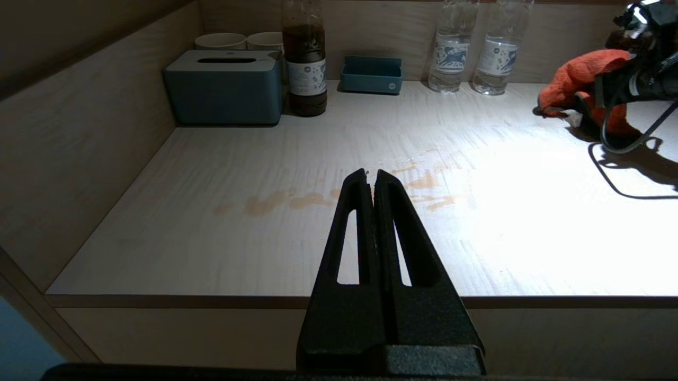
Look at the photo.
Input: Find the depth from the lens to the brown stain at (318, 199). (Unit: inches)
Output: 16.2 in.
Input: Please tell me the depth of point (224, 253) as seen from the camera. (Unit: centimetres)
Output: 34.8 cm.
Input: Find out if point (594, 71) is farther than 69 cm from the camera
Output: No.
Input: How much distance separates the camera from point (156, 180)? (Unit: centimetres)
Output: 43.9 cm.
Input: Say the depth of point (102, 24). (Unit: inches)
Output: 15.5 in.
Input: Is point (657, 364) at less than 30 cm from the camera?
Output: No.
